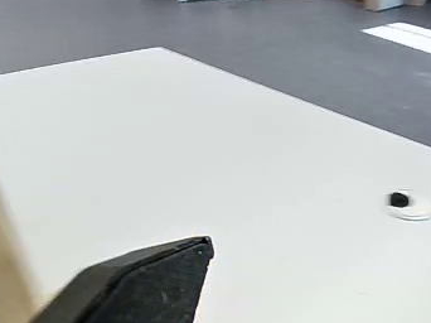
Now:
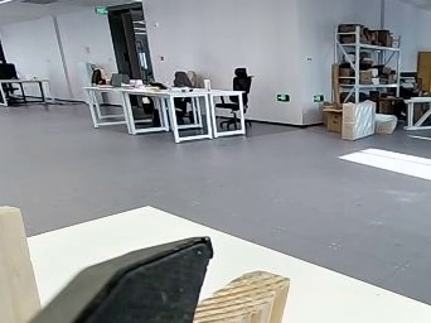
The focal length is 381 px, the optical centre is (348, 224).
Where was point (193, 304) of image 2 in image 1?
on the gripper
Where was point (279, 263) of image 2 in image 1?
[315, 116]
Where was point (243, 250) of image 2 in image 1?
[273, 101]
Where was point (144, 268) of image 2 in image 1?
on the gripper
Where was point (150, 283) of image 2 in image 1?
on the gripper
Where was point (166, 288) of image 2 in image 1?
on the gripper
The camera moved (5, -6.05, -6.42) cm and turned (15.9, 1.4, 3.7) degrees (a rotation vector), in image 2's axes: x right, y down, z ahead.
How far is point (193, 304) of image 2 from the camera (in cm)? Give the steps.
Same point in image 1: it moves with the camera, so can't triangulate
Estimated depth ~ 9.1 cm
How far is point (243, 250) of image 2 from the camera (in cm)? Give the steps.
Same point in image 1: (273, 101)
Lens distortion: small
Corrected for the turn = (273, 101) rotated by (-15.9, -1.4, -3.7) degrees = (263, 215)
Parallax in y = 215 - 250 = -35 px
Pixels from centre = 215 - 224 = -9 px
Depth = (focal length * move down - pixels from centre * move ahead) / parallax = (381 * (-6.05) - (-9) * (-6.42)) / (-35) = (-2305.05 - 57.78) / (-35) = -2362.83 / (-35) = 67.5 cm
